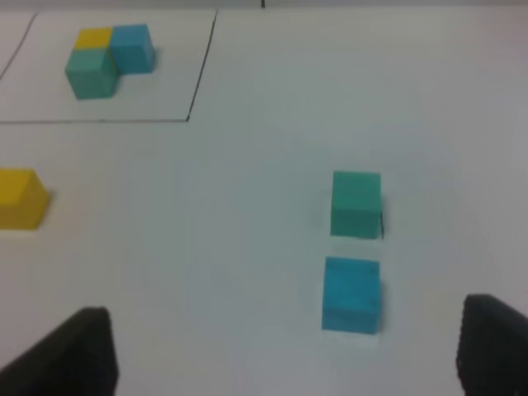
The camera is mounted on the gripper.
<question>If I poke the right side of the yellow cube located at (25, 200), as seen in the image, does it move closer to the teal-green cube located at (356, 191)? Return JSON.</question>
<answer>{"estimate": "no"}</answer>
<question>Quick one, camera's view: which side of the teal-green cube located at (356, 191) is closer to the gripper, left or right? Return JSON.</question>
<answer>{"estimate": "left"}</answer>
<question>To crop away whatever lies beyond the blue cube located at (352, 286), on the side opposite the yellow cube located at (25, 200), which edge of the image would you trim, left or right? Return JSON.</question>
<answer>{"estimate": "right"}</answer>
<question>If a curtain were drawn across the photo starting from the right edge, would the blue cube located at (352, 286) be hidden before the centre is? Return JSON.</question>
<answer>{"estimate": "yes"}</answer>
